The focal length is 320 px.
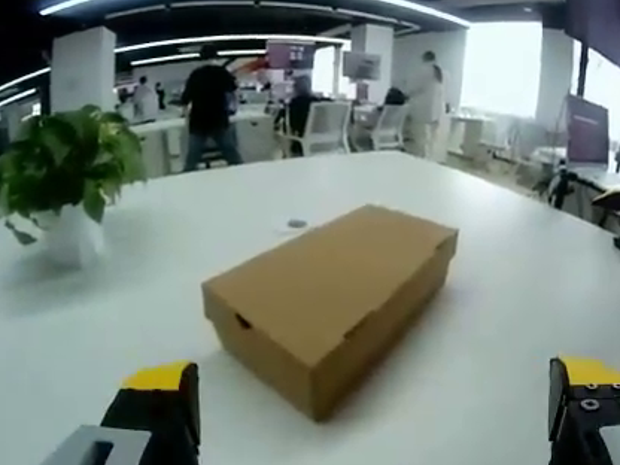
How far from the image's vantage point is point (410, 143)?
3.680 m

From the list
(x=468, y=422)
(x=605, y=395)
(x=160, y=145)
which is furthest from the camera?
(x=160, y=145)

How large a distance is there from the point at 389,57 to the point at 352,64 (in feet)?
10.272

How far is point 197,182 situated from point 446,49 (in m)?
5.982

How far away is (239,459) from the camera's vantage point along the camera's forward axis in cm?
21.9

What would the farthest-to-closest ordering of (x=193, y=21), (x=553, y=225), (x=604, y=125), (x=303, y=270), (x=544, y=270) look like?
(x=193, y=21) → (x=604, y=125) → (x=553, y=225) → (x=544, y=270) → (x=303, y=270)

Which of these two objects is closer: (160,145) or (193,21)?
(160,145)

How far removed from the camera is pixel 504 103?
415.9 centimetres

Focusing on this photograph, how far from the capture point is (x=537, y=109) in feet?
12.056

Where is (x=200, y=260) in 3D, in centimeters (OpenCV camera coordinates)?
(-19.5, 4.8, 53.3)

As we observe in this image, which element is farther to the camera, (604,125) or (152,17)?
(152,17)

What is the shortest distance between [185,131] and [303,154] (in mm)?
1180

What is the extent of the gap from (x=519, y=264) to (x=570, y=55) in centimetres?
504.1

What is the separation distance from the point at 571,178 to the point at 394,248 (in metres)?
0.768

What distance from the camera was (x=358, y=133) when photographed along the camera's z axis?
3.301 meters

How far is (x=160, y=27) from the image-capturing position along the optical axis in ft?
15.529

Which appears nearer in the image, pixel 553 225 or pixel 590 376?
pixel 590 376

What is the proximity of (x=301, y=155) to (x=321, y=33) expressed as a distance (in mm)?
5077

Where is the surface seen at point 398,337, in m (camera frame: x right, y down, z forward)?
(0.101, 0.125, 0.347)

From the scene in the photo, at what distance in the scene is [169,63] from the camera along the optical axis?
5529mm

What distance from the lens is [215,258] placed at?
1.763ft

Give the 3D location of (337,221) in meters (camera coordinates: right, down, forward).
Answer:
(0.038, -0.016, 0.439)

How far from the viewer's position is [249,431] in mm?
248
